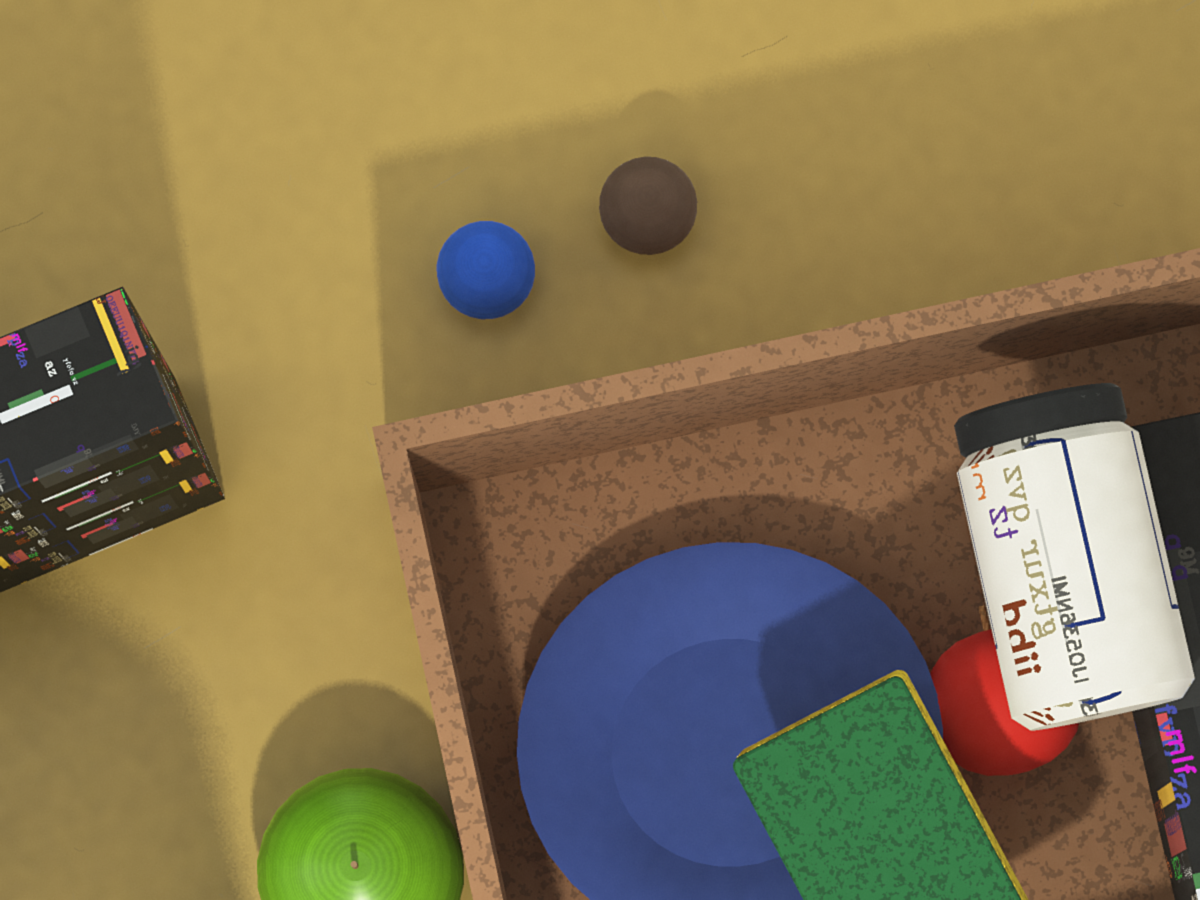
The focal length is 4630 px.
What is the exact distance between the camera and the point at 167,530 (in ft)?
6.151

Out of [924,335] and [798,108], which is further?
[798,108]

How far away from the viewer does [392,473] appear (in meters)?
1.756

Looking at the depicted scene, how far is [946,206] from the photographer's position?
1893mm

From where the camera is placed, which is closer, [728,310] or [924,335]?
[924,335]

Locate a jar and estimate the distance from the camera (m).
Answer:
[1071,557], 1.734 m

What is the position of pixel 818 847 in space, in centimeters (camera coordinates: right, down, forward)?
(8.3, 15.1, 175.9)

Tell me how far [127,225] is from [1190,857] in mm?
501

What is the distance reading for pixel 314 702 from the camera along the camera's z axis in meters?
1.864

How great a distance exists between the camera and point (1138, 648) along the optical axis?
1732 mm

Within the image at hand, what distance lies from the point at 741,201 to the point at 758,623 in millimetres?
179

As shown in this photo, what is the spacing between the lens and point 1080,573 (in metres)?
1.733

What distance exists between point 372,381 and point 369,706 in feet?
0.435

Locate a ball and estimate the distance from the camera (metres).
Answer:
(485, 270), 1.850 metres

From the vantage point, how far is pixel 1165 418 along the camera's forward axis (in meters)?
1.877

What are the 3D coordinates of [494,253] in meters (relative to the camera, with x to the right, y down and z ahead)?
(-0.042, -0.079, 1.851)

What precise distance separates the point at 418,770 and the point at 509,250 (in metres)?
0.212

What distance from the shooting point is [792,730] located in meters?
1.757
